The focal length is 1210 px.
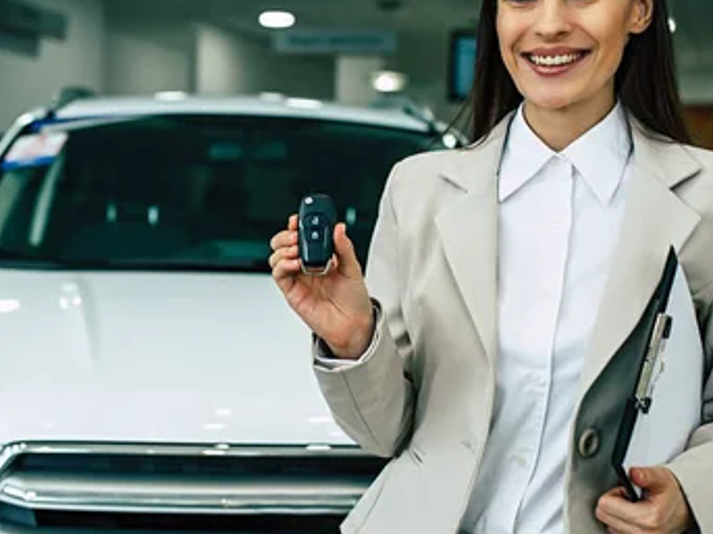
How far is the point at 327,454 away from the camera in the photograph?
1.92 meters

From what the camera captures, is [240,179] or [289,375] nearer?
[289,375]

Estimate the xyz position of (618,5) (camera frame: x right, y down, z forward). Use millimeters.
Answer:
(266, -267, 1241)

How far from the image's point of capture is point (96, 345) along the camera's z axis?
214 cm

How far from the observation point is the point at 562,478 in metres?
1.22

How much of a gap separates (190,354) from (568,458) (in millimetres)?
1094

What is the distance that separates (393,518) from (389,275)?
264 millimetres

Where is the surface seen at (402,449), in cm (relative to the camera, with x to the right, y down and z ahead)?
(5, 20, 134)

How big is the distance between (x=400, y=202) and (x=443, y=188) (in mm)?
55

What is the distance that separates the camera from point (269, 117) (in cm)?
320

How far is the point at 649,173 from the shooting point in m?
1.24

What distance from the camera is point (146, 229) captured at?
2968mm

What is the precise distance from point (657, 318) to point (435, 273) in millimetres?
252

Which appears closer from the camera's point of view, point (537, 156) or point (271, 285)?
point (537, 156)

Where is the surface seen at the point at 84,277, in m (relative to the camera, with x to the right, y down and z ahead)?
(-0.59, 0.02, 2.59)

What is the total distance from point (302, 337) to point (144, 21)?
41.5 ft

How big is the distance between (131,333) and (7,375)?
0.25 meters

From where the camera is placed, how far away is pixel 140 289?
250 cm

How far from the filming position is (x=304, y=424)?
194 cm

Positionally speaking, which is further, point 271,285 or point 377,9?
point 377,9

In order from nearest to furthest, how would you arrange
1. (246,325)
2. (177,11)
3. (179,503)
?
(179,503) < (246,325) < (177,11)

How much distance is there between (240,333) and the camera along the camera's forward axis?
221cm

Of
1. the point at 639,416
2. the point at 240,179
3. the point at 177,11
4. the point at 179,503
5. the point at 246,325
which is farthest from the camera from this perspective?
the point at 177,11
